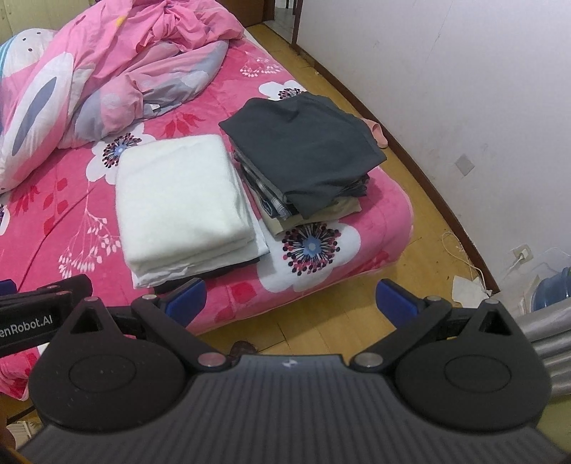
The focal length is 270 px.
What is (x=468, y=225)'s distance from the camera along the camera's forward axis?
1.25 meters

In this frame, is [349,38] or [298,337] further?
[349,38]

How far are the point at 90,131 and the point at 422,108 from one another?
1531 mm

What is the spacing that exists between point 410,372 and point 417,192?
1.62m

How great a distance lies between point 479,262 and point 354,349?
2.921ft

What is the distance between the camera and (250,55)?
101.9 centimetres

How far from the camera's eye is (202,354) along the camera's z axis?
0.06 meters

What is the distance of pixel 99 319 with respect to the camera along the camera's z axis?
6.4 cm

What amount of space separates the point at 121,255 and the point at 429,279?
131.0 centimetres

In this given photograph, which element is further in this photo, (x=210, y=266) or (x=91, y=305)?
(x=210, y=266)

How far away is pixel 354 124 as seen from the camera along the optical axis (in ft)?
1.82

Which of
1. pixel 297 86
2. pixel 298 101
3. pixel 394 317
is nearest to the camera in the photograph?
pixel 394 317

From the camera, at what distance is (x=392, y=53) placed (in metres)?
1.24

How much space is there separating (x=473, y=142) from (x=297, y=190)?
1099 mm

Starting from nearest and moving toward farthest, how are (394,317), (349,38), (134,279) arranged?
(394,317) → (134,279) → (349,38)

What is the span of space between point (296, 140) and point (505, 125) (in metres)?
1.01

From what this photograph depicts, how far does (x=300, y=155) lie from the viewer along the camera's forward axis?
1.695ft

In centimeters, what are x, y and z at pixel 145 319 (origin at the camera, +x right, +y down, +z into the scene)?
(-4.6, 3.1, 7.1)

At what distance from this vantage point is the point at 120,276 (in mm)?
511

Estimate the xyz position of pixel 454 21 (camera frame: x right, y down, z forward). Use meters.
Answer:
(0.751, -0.913, 0.780)

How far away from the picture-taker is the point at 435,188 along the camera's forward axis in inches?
55.22

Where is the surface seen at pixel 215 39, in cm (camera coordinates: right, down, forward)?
(-32.5, -79.0, 93.7)

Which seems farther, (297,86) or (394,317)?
(297,86)
